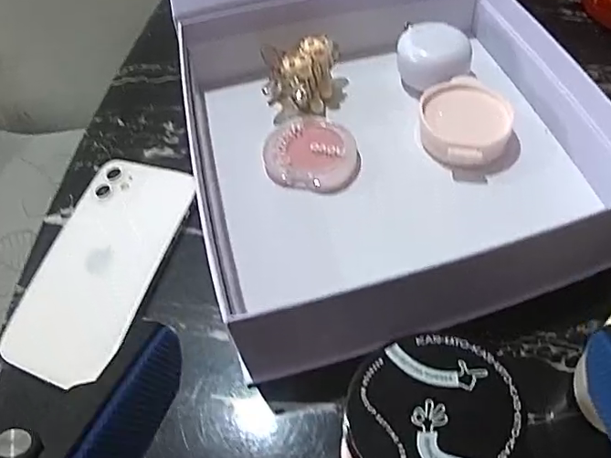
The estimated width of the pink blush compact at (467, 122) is 6 centimetres.
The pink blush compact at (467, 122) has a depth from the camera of 33 centimetres.
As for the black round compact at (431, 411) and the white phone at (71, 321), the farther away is the white phone.
